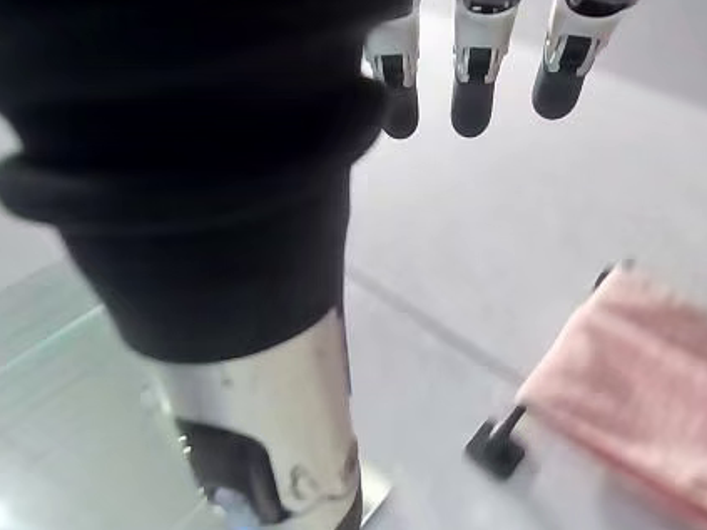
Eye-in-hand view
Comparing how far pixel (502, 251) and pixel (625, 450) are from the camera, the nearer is pixel (625, 450).
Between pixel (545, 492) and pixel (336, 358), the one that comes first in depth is pixel (336, 358).
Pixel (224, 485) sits 77 millimetres from the camera.
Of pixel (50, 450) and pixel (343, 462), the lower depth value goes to pixel (343, 462).
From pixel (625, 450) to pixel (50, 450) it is 624 millimetres.
